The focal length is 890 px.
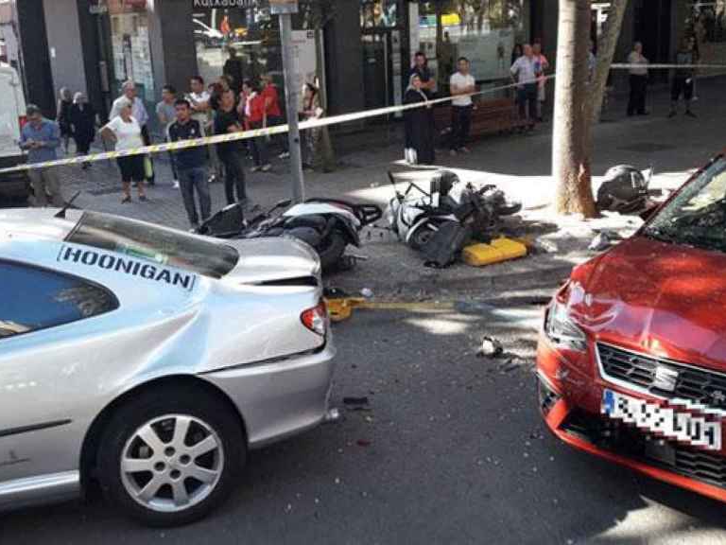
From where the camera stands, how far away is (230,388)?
4.04 meters

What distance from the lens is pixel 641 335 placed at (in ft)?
12.7

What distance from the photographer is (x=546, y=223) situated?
31.2 ft

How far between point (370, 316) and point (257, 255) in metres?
2.71

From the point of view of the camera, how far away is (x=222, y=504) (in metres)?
4.24

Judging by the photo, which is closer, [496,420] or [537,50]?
[496,420]

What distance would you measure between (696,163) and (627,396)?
1041 centimetres

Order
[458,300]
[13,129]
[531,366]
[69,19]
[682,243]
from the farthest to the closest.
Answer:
[69,19], [13,129], [458,300], [531,366], [682,243]

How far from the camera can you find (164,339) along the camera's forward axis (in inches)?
156

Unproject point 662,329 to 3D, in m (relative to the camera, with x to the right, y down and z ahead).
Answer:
(1.30, 0.25, 3.87)

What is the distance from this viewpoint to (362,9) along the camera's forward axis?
61.9 feet

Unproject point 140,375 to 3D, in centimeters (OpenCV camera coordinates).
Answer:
(-98, 45, 389)

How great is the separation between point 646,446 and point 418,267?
466 cm

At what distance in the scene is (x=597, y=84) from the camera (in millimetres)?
9832

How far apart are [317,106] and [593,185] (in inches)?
214

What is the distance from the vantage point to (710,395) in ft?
11.8

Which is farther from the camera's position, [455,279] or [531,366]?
[455,279]

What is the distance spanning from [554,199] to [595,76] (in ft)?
4.80

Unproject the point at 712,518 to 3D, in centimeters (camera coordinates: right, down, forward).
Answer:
(158, 111, 401)

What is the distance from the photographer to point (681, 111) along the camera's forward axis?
64.9ft

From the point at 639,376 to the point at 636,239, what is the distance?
1396 mm

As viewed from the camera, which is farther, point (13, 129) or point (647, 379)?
point (13, 129)

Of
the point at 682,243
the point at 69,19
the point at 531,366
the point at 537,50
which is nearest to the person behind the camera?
the point at 682,243
